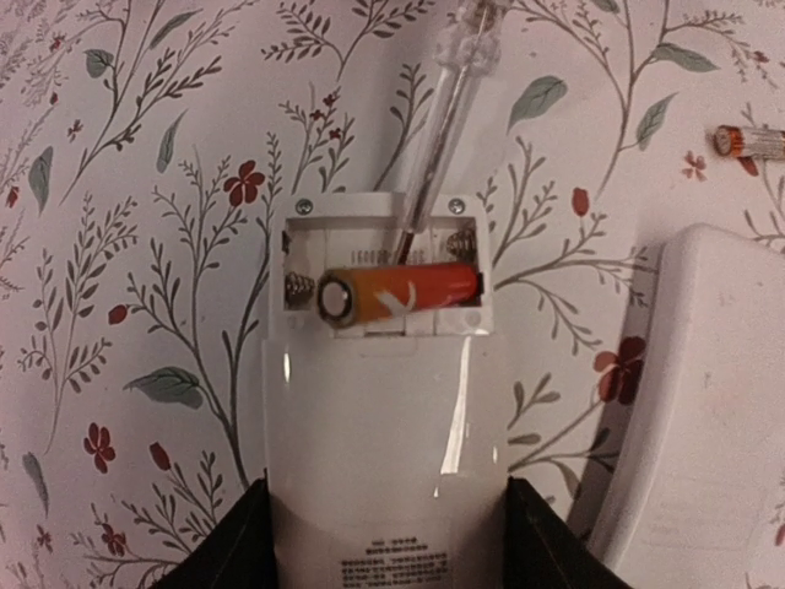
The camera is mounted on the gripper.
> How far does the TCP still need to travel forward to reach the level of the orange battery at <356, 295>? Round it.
Approximately 1 centimetre.
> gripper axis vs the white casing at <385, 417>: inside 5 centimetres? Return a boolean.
true
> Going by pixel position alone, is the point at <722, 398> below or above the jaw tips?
The point at <722, 398> appears above the jaw tips in the picture.
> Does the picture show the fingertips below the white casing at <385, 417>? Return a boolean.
True.
